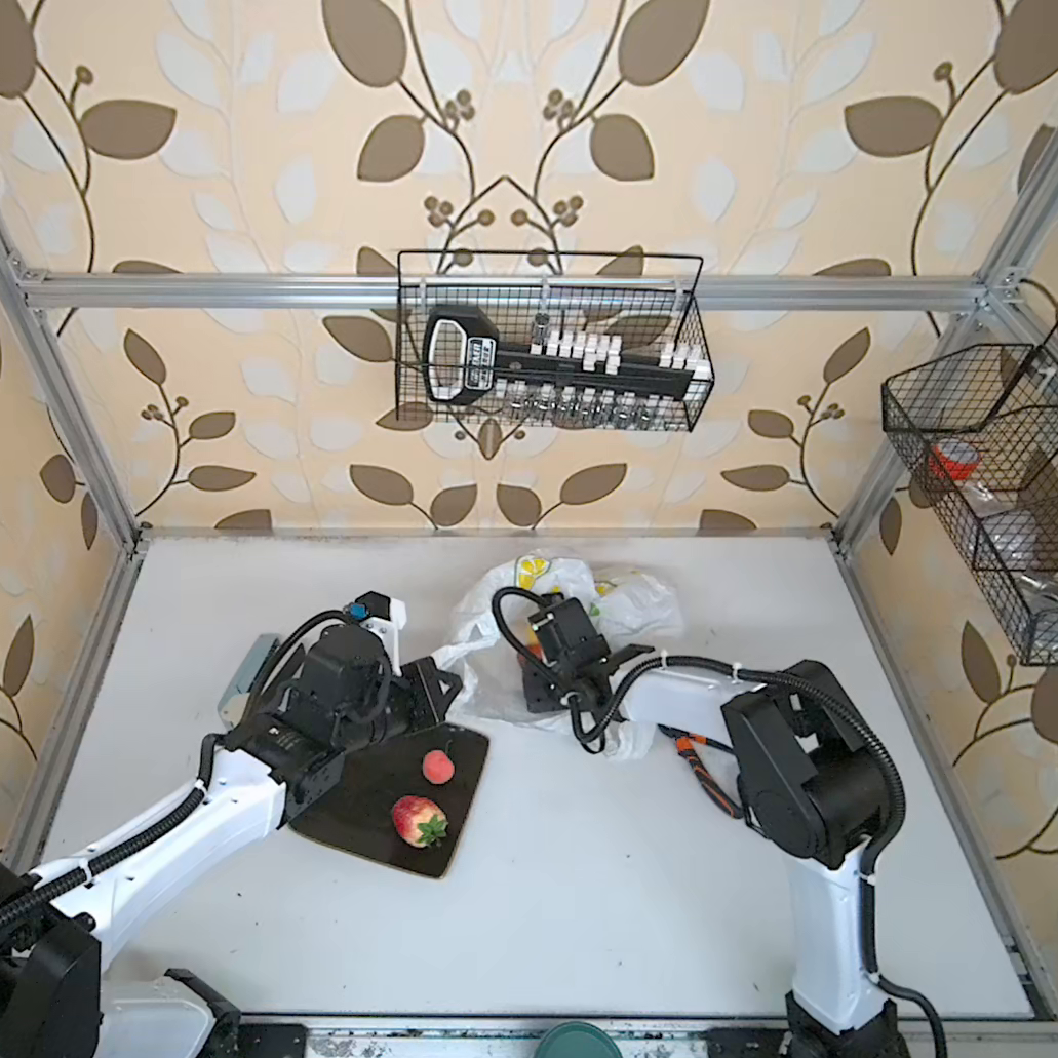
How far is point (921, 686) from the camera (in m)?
1.094
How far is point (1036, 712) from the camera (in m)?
0.887
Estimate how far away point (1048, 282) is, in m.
0.870
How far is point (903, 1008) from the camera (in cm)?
65.0
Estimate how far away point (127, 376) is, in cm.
104.7
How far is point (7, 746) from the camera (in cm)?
95.8
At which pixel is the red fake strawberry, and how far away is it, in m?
(421, 823), 0.862 m
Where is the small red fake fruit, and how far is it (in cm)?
(437, 766), 92.8 cm
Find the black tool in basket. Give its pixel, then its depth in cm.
(466, 358), 85.8 cm
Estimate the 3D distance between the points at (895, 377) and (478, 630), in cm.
55.3
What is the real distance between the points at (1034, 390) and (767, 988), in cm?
71.6
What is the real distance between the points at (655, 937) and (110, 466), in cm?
101.8
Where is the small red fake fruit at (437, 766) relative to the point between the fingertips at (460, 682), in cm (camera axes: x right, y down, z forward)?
-2.5, 11.3, 10.9
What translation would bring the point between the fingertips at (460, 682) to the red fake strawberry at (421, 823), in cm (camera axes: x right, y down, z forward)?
-4.3, 16.4, 4.2
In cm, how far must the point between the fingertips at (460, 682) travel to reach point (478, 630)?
6.9
